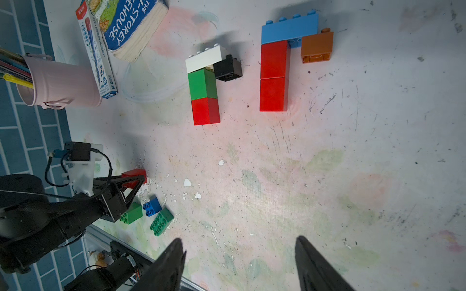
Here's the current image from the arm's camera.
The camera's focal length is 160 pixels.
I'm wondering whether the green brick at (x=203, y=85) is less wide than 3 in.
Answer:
Yes
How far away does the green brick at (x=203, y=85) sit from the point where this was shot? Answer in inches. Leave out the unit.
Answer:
10.1
